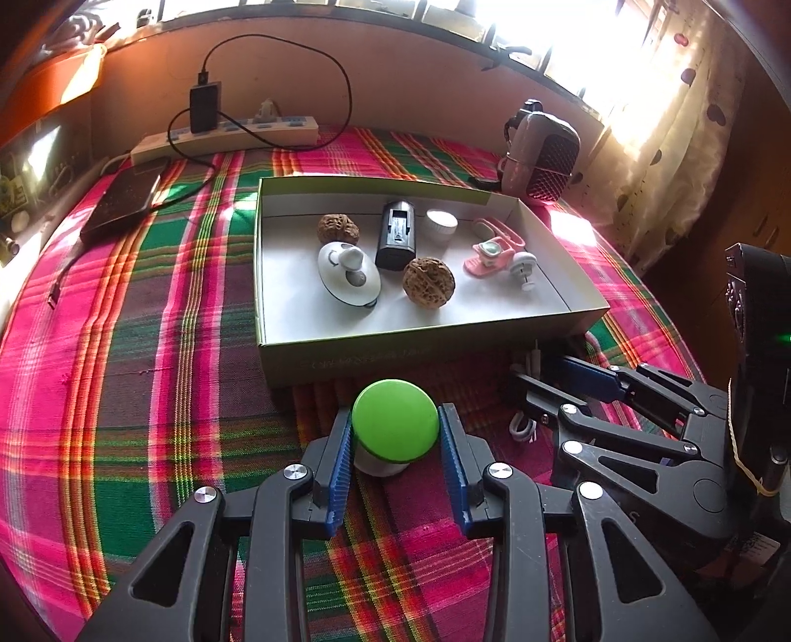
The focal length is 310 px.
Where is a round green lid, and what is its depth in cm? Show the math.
Position in the image: (396, 419)
Edge pixels: (364, 389), (426, 451)
Span in pixels = sqrt((426 - 364)^2 + (451 - 389)^2) = 88 px
Real span ≈ 3.2 cm
Depth = focal length * real span / span in pixels = 310 * 3.2 / 88 = 11.3 cm
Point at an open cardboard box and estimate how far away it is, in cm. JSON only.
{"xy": [346, 353], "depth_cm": 12.7}
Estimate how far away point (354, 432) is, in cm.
10.2
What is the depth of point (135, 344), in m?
0.125
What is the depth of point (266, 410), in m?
0.128
